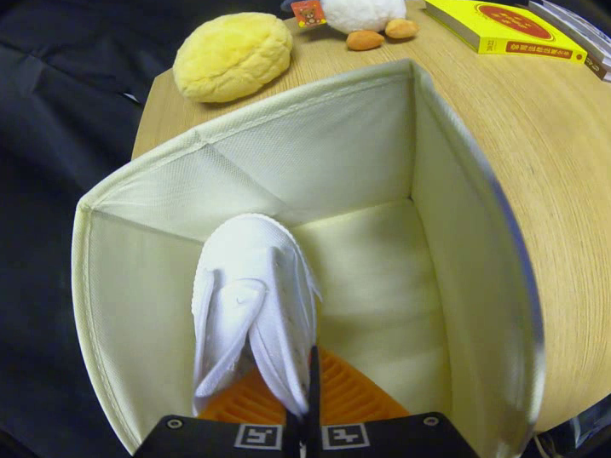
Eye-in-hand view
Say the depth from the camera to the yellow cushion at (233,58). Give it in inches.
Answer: 10.1
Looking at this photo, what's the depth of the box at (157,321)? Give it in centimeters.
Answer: 16.6
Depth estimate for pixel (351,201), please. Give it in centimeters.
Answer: 22.0
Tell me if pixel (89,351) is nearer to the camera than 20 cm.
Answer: Yes
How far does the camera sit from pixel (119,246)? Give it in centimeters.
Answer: 15.6
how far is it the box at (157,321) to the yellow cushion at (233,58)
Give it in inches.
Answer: 12.4
